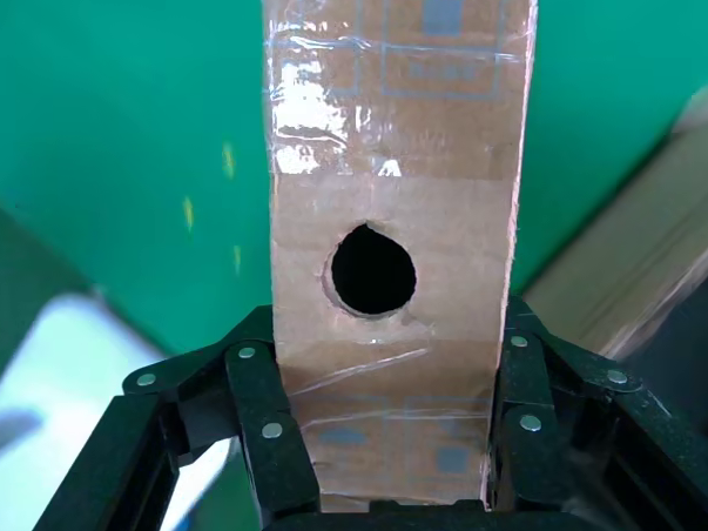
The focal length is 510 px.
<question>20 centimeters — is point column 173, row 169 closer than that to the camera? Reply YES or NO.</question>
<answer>NO.</answer>
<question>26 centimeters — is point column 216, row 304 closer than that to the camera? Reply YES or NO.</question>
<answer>NO.</answer>
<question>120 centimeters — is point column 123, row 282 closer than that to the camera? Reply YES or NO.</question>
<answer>YES.</answer>
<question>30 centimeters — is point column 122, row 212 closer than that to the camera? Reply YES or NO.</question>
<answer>NO.</answer>
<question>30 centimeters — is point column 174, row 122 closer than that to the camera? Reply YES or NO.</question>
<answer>NO.</answer>
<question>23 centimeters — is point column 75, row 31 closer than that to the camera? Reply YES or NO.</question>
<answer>NO.</answer>
